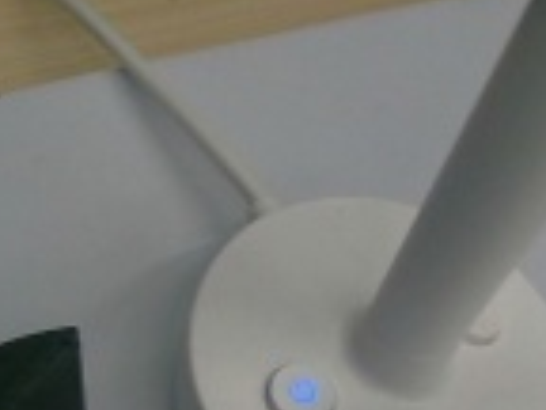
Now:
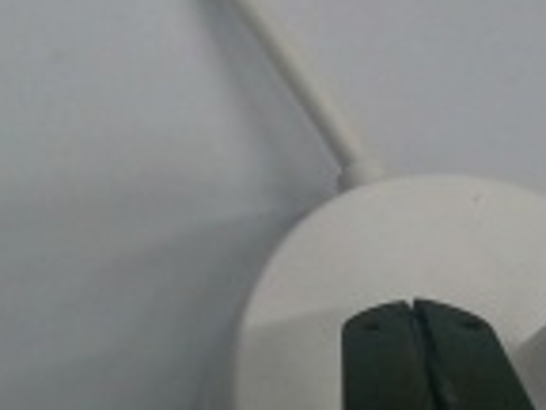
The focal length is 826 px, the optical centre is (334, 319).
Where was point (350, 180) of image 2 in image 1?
[256, 213]
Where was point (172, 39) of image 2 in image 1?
[116, 131]
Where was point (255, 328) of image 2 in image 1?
[200, 326]
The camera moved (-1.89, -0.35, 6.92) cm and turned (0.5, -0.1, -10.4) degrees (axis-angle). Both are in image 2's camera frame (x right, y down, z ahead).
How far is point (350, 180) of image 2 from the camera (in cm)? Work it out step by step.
In image 1: (256, 213)
Lens distortion: small
Without the rotation = (256, 213) rotated by (-0.5, 0.1, 10.4) degrees = (277, 208)
Parallax in x = 277 - 350 = -73 px
Pixels from centre = 277 - 334 = -57 px
Depth = (focal length * move right - pixels from centre * move ahead) / parallax = (826 * (-1.89) - (-57) * 6.92) / (-73) = (-1561.14 - (-394.44)) / (-73) = -1166.7 / (-73) = 16.0 cm
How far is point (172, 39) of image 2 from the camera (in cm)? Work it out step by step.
In image 1: (116, 131)
Lens distortion: small
Without the rotation = (116, 131) rotated by (-0.5, 0.1, 10.4) degrees = (155, 103)
Parallax in y = 103 - 39 = 64 px
Pixels from centre = 103 - 319 = -216 px
Depth = (focal length * move down - pixels from centre * move ahead) / parallax = (826 * (-0.35) - (-216) * 6.92) / 64 = (-289.1 - (-1494.72)) / 64 = 1205.62 / 64 = 18.8 cm
